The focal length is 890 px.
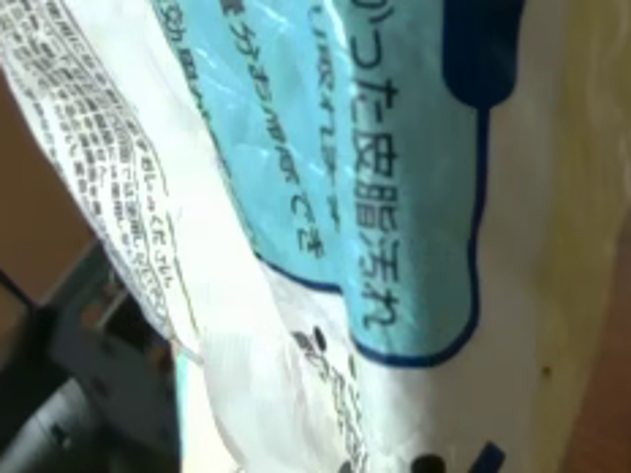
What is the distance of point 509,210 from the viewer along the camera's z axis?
0.059 metres

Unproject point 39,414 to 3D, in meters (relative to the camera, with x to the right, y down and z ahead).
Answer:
(-0.084, 0.055, 0.286)

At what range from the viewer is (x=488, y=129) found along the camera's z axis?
0.057m

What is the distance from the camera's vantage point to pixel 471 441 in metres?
0.062

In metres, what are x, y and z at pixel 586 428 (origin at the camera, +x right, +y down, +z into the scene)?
(0.176, 0.124, 0.560)

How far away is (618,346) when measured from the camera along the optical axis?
1.909 ft

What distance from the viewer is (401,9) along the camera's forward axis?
0.054m

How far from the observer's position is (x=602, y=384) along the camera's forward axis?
0.571m

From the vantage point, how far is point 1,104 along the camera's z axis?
37.73 inches

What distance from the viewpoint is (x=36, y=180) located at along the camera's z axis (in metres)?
0.977

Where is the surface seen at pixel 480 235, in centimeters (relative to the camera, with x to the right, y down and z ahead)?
(1.1, 0.0, 5.8)

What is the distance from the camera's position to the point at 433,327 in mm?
59
